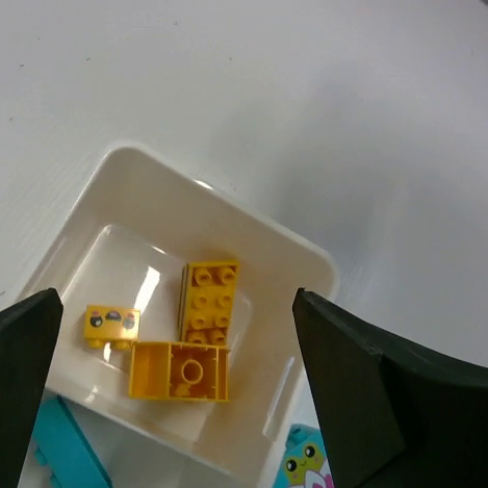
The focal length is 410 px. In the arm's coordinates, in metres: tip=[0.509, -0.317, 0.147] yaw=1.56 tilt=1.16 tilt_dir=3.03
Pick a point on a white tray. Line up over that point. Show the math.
White tray: pixel (143, 221)
Spot straight below the gripper: (139, 331)
Gap right in the image: about -0.002 m
Gap up in the image: about 0.068 m
Image right, in the arm's axes = (cos(yaw), sin(yaw)) = (cos(1.56), sin(1.56)) = (0.011, 1.000)
Image up, in the arm's axes = (-sin(yaw), cos(yaw)) = (-1.000, 0.011)
Move = gap right * image right + gap up * image up = -0.002 * (0.011, 1.000) + 0.068 * (-1.000, 0.011) = (-0.068, -0.001) m
New position = tip + move = (0.509, -0.317) + (-0.068, -0.001) = (0.441, -0.318) m
Length of the move = sqrt((-0.068)^2 + (-0.001)^2) = 0.068 m
Lined up already (within 0.02 m)? 0.068 >= 0.02, so no
